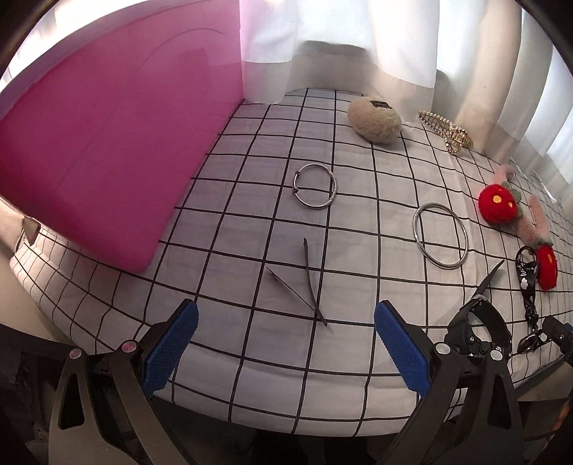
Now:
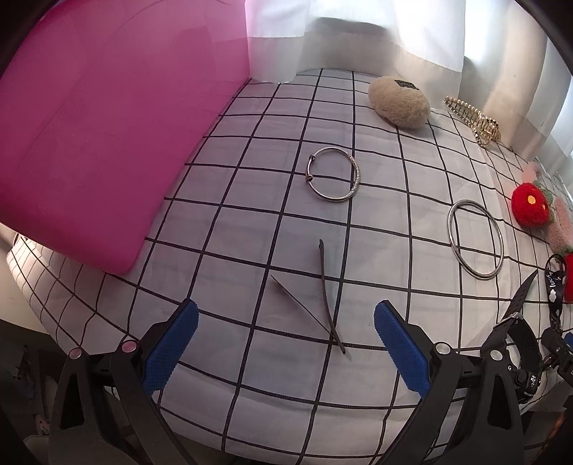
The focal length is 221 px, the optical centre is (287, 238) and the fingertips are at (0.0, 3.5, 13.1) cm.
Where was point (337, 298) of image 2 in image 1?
[319, 283]
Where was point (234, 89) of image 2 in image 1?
[230, 110]
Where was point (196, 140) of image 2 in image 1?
[199, 157]
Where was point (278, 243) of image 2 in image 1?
[271, 242]
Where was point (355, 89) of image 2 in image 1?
[336, 109]
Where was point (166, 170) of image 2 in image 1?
[175, 183]
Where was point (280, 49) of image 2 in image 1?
[270, 73]
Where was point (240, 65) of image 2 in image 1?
[235, 88]
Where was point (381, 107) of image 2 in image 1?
[357, 126]
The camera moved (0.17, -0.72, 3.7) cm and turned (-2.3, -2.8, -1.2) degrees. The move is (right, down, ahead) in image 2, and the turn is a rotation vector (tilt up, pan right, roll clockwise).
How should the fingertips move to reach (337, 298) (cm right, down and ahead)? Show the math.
In image 1: (319, 283)
Lens distortion: small
Corrected for the turn = (319, 283) rotated by (2.3, 2.8, 1.2) degrees = (329, 275)
Shift in y = 275 − 298 = -23 px
Pixels from centre = 275 − 238 = 37 px
Depth = (focal length × move down − pixels from centre × move ahead) ÷ shift = (221 × (-0.72) − 37 × 3.7) ÷ (-23) = (-159.12 − 136.9) ÷ (-23) = -296.02 ÷ (-23) = 12.9 cm
Right of the camera ≈ 3.1 cm
Down from the camera ≈ 3.7 cm
Offset = (right, down, depth) − fingertips = (3.1, 3.7, 12.9) − (0.0, 3.5, 13.1) = (3.1, 0.2, -0.2) cm
If I closed now, would that point be between the fingertips? maybe
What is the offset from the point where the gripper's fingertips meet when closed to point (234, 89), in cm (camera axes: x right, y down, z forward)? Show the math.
In image 1: (230, 110)
Lens distortion: too large to triangulate
Estimated depth ≈ 21.2 cm
Right of the camera ≈ -6.3 cm
Down from the camera ≈ -17.6 cm
Offset = (right, down, depth) − fingertips = (-6.3, -17.6, 21.2) − (0.0, 3.5, 13.1) = (-6.3, -21.1, 8.1) cm
If I closed now, would that point be between the fingertips? no
